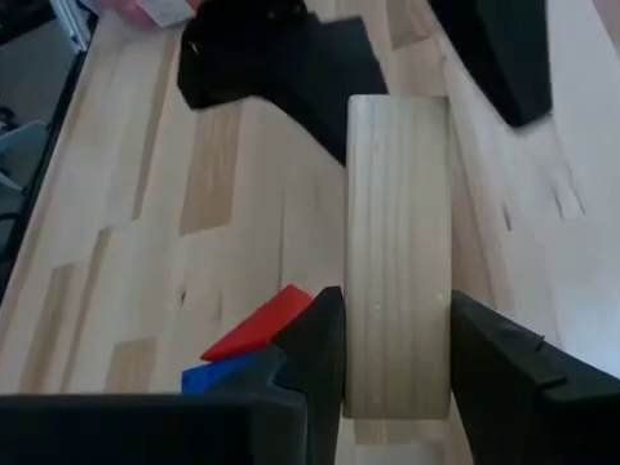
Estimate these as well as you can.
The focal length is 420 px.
the long tan block at (397,221) camera range	9.6 centimeters
distance from the spot at (141,295) to the spot at (270,67)	23.4 centimeters
the spot at (452,21) to the long tan block at (397,221) straight line	4.3 centimeters
nearer of the spot at (434,268) and the spot at (8,199)	the spot at (434,268)
the spot at (79,105) behind the spot at (452,21) (depth)	40.2 centimeters
the spot at (270,67) observed depth	13.6 centimeters
the spot at (141,295)/the spot at (563,345) closer to camera	the spot at (563,345)
the spot at (8,199) / the spot at (79,105) distance	216.0 centimeters
